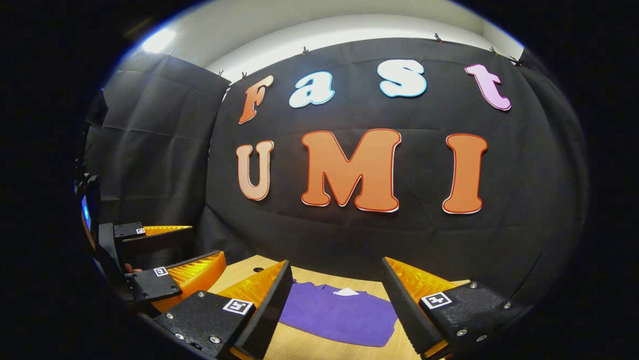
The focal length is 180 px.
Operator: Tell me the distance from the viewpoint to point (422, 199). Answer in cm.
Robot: 48.6 centimeters.
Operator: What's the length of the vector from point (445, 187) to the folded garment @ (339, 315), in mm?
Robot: 573 millimeters.
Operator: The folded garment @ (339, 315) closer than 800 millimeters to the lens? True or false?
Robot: True.
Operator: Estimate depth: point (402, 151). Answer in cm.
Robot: 50.2 centimeters.
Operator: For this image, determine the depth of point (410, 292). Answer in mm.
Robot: 75 millimeters.
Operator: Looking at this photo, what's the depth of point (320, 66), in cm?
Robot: 66.6 centimeters.
